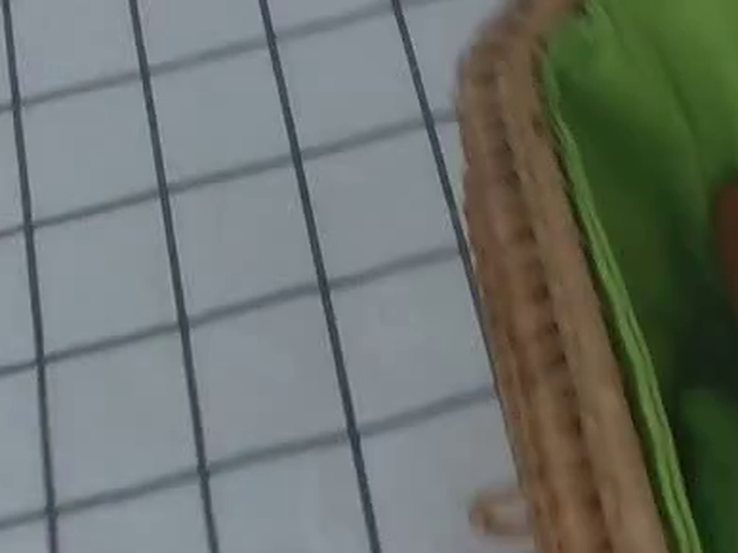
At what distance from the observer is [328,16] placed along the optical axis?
573 millimetres

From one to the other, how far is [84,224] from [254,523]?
127mm

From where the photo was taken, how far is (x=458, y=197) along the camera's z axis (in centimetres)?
51.4

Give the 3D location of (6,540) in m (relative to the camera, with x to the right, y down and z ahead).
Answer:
(-0.097, 0.071, 0.471)

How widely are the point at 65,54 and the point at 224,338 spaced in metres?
0.138

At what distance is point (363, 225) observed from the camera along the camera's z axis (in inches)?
20.25

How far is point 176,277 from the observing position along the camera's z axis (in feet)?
1.699

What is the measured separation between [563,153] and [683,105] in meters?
0.070

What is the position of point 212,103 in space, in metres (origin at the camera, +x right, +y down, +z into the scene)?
(-0.049, -0.054, 0.559)

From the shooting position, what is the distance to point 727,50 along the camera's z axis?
429 millimetres

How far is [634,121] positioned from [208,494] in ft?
0.496

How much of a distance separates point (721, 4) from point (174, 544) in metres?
0.197

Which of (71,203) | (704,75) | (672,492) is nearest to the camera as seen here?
(672,492)

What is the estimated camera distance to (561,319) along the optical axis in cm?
33.3

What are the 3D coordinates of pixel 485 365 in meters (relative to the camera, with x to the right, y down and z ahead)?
(0.032, 0.024, 0.474)

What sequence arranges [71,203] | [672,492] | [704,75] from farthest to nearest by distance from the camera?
1. [71,203]
2. [704,75]
3. [672,492]

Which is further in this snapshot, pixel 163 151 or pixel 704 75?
pixel 163 151

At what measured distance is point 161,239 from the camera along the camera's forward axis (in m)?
0.528

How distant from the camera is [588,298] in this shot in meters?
0.340

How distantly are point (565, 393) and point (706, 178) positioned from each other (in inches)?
5.40

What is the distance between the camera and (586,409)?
0.317 metres
